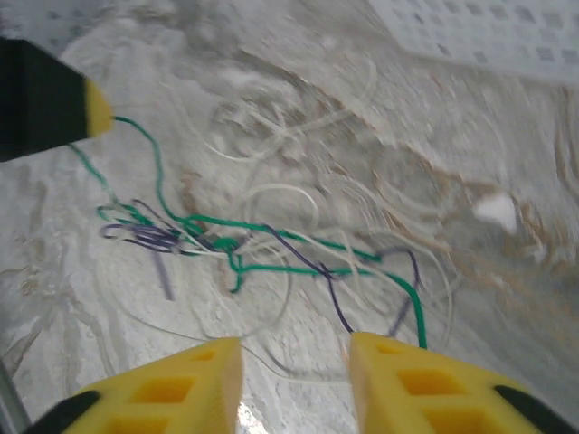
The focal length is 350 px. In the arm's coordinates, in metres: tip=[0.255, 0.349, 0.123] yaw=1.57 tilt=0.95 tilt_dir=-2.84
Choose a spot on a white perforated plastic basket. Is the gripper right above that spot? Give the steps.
White perforated plastic basket: at (527, 38)
Spot straight below the gripper: (375, 366)
Error right in the picture ≈ 0.098 m
Error up in the picture ≈ 0.135 m
Picture right, in the arm's axes = (cos(yaw), sin(yaw)) = (cos(1.57), sin(1.57)) = (0.001, 1.000)
Picture up, in the arm's axes = (-sin(yaw), cos(yaw)) = (-1.000, 0.001)
Move = error right * picture right + error up * picture up = 0.098 * (0.001, 1.000) + 0.135 * (-1.000, 0.001) = (-0.135, 0.098) m
Goal = tip + move = (0.255, 0.349) + (-0.135, 0.098) = (0.120, 0.447) m
Length of the move = sqrt((-0.135)^2 + 0.098^2) = 0.167 m
Lined up (within 0.02 m)? 0.167 >= 0.02, so no
